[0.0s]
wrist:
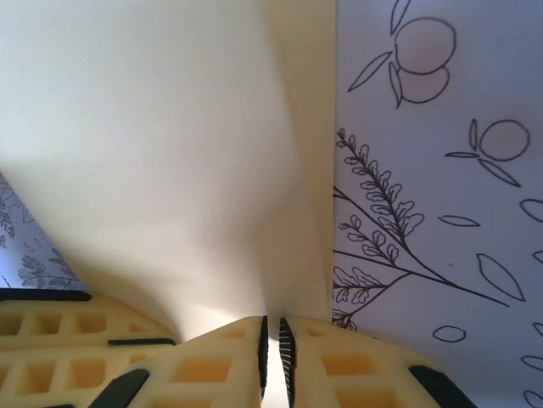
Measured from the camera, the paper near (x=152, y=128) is 8.8 cm away.
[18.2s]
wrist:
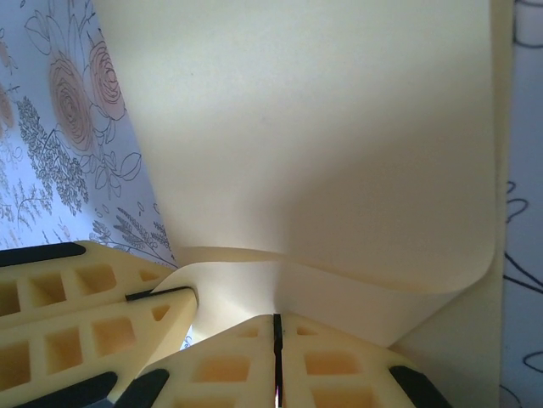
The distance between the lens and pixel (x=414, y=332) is 6.8 cm.
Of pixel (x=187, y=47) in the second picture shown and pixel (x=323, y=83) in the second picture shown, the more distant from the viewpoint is pixel (x=187, y=47) in the second picture shown.
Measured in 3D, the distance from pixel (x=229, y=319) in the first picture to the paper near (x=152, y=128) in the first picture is 6.1 cm.
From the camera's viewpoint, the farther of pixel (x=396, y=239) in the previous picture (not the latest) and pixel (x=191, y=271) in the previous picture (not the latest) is pixel (x=191, y=271) in the previous picture (not the latest).
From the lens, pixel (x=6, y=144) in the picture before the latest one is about 12.2 cm away.
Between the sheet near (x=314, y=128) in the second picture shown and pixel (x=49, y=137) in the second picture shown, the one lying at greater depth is pixel (x=49, y=137) in the second picture shown.
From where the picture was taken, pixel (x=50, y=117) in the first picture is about 10.6 cm away.
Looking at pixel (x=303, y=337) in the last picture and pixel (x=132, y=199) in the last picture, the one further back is pixel (x=132, y=199) in the last picture.
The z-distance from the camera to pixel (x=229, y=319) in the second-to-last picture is 10.2 cm.
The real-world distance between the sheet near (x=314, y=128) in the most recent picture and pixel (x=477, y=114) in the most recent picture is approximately 2.9 cm.
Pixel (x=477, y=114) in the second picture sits 5.0 cm from the camera.
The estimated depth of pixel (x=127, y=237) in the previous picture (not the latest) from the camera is 11.2 cm.
